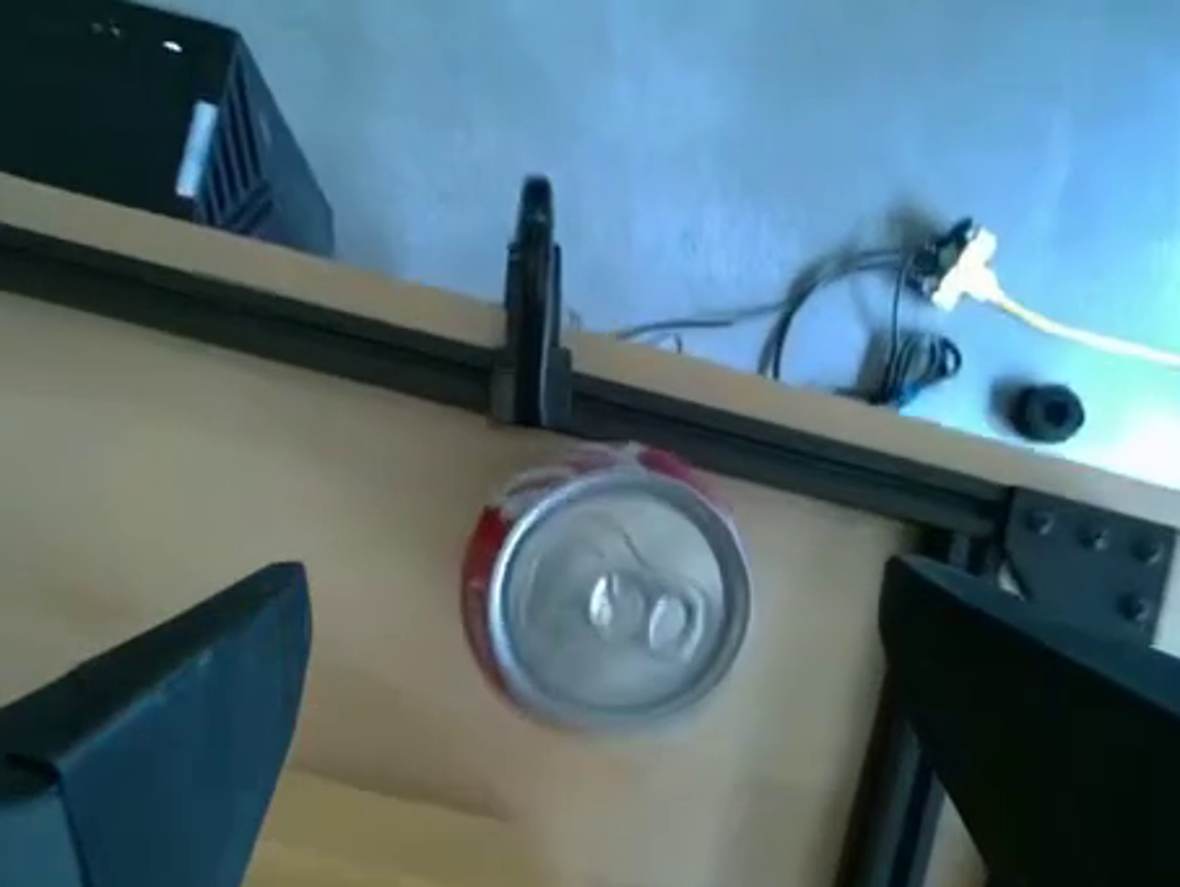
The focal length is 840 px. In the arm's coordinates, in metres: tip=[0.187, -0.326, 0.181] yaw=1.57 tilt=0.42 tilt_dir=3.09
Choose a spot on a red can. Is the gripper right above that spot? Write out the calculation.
Red can: at (604, 568)
Going straight down, the gripper lands at: (564, 576)
Error right in the image: about 0.008 m
Error up in the image: about 0.002 m
Image right, in the arm's axes = (cos(yaw), sin(yaw)) = (cos(1.57), sin(1.57)) = (0.001, 1.000)
Image up, in the arm's axes = (-sin(yaw), cos(yaw)) = (-1.000, 0.001)
Move = error right * image right + error up * image up = 0.008 * (0.001, 1.000) + 0.002 * (-1.000, 0.001) = (-0.002, 0.008) m
Target = tip + move = (0.187, -0.326) + (-0.002, 0.008) = (0.185, -0.318) m
Distance to move = sqrt((-0.002)^2 + 0.008^2) = 0.008 m
Lined up (within 0.02 m)? 0.008 < 0.02, so yes
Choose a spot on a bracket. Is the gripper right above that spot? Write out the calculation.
Bracket: at (534, 362)
Going straight down, the gripper lands at: (564, 576)
Error right in the image: about -0.004 m
Error up in the image: about 0.064 m
Image right, in the arm's axes = (cos(yaw), sin(yaw)) = (cos(1.57), sin(1.57)) = (0.001, 1.000)
Image up, in the arm's axes = (-sin(yaw), cos(yaw)) = (-1.000, 0.001)
Move = error right * image right + error up * image up = -0.004 * (0.001, 1.000) + 0.064 * (-1.000, 0.001) = (-0.064, -0.004) m
Target = tip + move = (0.187, -0.326) + (-0.064, -0.004) = (0.123, -0.330) m
Distance to move = sqrt((-0.064)^2 + (-0.004)^2) = 0.064 m
Lined up (within 0.02 m)? 0.064 >= 0.02, so no
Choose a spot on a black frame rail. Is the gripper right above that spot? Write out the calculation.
Black frame rail: at (988, 524)
Going straight down, the gripper lands at: (564, 576)
Error right in the image: about 0.154 m
Error up in the image: about 0.011 m
Image right, in the arm's axes = (cos(yaw), sin(yaw)) = (cos(1.57), sin(1.57)) = (0.001, 1.000)
Image up, in the arm's axes = (-sin(yaw), cos(yaw)) = (-1.000, 0.001)
Move = error right * image right + error up * image up = 0.154 * (0.001, 1.000) + 0.011 * (-1.000, 0.001) = (-0.011, 0.154) m
Target = tip + move = (0.187, -0.326) + (-0.011, 0.154) = (0.176, -0.172) m
Distance to move = sqrt((-0.011)^2 + 0.154^2) = 0.154 m
Lined up (within 0.02 m)? 0.154 >= 0.02, so no
